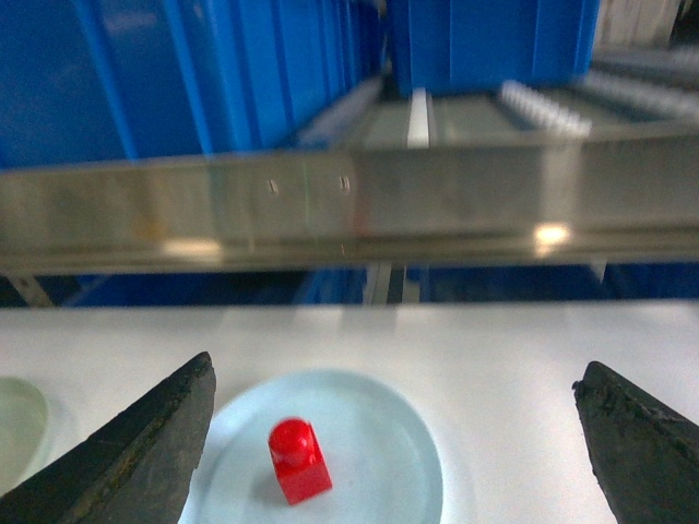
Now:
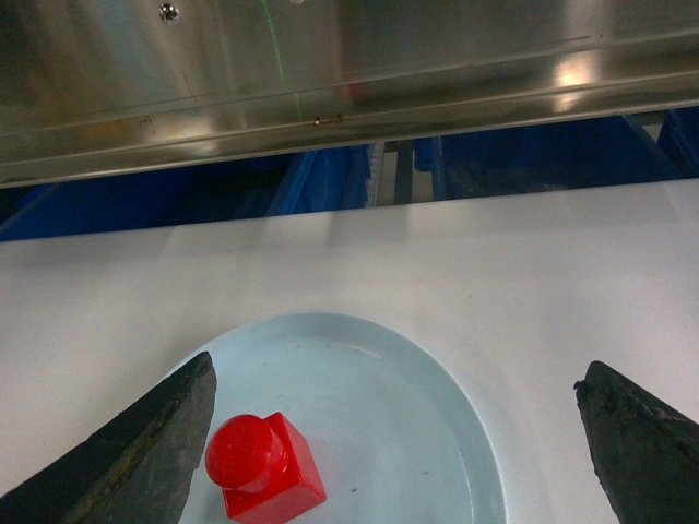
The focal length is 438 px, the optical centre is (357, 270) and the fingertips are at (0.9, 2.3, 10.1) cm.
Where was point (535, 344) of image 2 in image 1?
[478, 402]
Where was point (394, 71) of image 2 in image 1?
[396, 226]
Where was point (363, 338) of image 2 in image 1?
[361, 389]
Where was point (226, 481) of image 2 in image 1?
[279, 452]
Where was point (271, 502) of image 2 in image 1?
[303, 474]
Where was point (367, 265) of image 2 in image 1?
[367, 343]
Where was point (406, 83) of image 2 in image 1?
[405, 232]
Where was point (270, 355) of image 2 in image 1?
[298, 397]
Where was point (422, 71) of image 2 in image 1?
[419, 227]
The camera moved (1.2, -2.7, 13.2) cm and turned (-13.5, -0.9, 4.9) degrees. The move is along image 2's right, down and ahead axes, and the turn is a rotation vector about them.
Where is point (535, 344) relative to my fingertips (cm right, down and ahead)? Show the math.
Same point in image 1: (478, 402)
Lens distortion: small
Without the rotation = (478, 402) rotated by (13.5, 0.9, -4.9) degrees = (487, 285)
Disparity in y = 285 - 344 = -59 px
Pixels from centre = 285 - 270 = 15 px
Depth = (focal length · move down - pixels from centre · move ahead) / disparity = (438 · (-2.7) - 15 · 13.2) / (-59) = (-1182.6 - 198) / (-59) = -1380.6 / (-59) = 23.4 cm
Right of the camera = (x - centre x) · depth / focal length = (535 - 357) · 23.4 / 438 = 9.5 cm
Down from the camera = (y - centre y) · depth / focal length = (344 - 270) · 23.4 / 438 = 4.0 cm
Offset = (right, down, depth) - fingertips = (9.5, 4.0, 23.4) - (0.9, 2.3, 10.1) = (8.6, 1.7, 13.3) cm
Between the fingers? no
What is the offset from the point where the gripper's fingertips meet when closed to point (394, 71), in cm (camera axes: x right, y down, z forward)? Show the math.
Same point in image 1: (396, 226)
Lens distortion: small
Without the rotation = (396, 226) rotated by (13.5, 0.9, -4.9) degrees = (397, 113)
Disparity in y = 113 - 71 = 42 px
Pixels from centre = 113 - 270 = -157 px
Depth = (focal length · move down - pixels from centre · move ahead) / disparity = (438 · (-2.7) - (-157) · 13.2) / 42 = (-1182.6 - (-2072.4)) / 42 = 889.8 / 42 = 21.2 cm
Right of the camera = (x - centre x) · depth / focal length = (394 - 357) · 21.2 / 438 = 1.8 cm
Down from the camera = (y - centre y) · depth / focal length = (71 - 270) · 21.2 / 438 = -9.6 cm
Offset = (right, down, depth) - fingertips = (1.8, -9.6, 21.2) - (0.9, 2.3, 10.1) = (0.9, -11.9, 11.1) cm
Between the fingers? no
